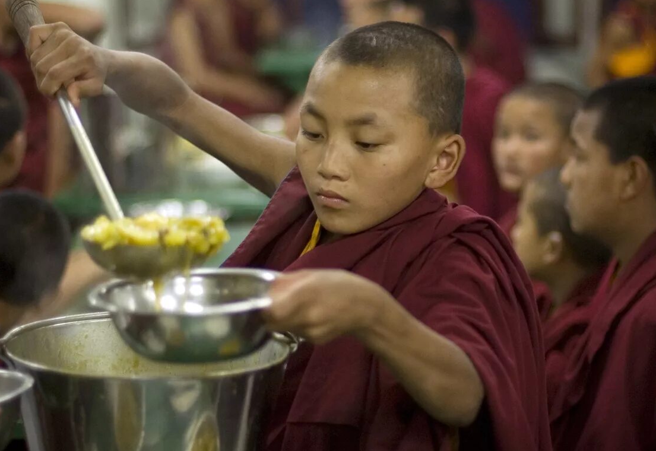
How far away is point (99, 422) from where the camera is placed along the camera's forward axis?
1.36 metres

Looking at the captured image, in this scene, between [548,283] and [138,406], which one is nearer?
[138,406]

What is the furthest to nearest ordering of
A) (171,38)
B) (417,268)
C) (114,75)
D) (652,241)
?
1. (171,38)
2. (652,241)
3. (114,75)
4. (417,268)

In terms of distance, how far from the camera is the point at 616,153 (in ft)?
8.50

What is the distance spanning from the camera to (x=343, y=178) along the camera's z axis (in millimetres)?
1639

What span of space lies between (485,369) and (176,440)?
395 millimetres

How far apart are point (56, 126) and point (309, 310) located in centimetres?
303

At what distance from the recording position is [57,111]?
4116 mm

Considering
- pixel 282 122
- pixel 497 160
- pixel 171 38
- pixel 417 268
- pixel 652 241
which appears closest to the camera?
pixel 417 268

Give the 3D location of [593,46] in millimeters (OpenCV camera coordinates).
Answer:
(1944, -1309, 8575)

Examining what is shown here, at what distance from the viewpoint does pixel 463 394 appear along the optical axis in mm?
1439

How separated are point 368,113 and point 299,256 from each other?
280mm

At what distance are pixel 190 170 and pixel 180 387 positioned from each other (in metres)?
3.28

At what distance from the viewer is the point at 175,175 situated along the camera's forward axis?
452cm

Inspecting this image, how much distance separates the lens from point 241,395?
4.59 feet

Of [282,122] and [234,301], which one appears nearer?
[234,301]

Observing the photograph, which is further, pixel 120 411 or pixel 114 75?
pixel 114 75

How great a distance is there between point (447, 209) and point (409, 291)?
0.58ft

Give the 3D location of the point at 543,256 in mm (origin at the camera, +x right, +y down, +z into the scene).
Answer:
(533, 76, 2901)

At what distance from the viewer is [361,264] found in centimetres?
167

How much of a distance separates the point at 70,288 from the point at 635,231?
4.28 ft

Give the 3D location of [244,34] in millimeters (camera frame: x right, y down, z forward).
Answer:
(-643, -1465, 8950)

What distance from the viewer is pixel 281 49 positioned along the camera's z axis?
8.50 metres
